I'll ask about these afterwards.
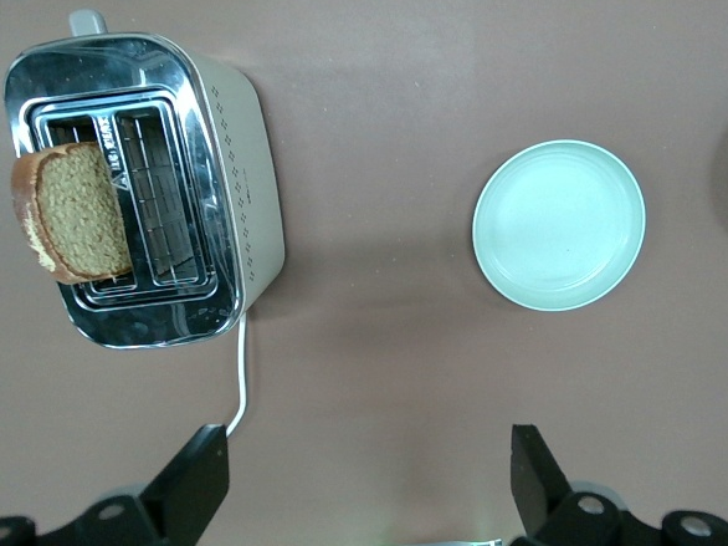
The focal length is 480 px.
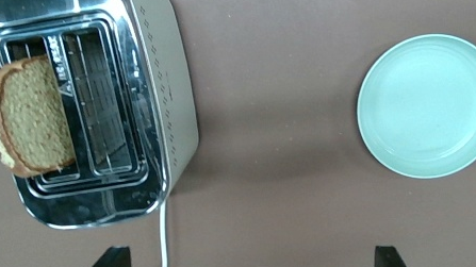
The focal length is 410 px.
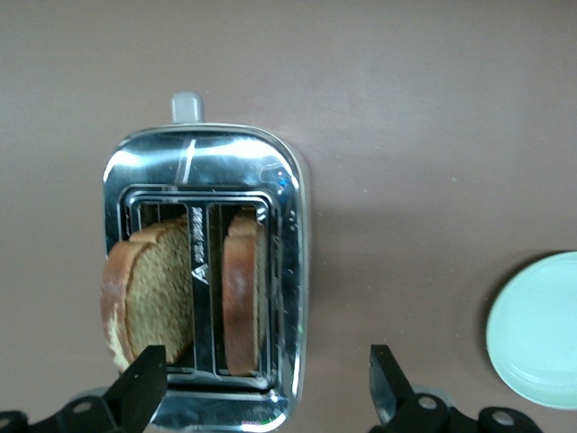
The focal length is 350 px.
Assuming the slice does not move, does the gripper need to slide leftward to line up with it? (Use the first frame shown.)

Yes

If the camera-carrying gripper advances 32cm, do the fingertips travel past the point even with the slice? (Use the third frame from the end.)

Yes

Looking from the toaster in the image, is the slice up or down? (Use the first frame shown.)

Down

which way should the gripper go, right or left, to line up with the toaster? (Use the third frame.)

Left

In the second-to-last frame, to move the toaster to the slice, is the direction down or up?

Down

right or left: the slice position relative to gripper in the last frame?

Left

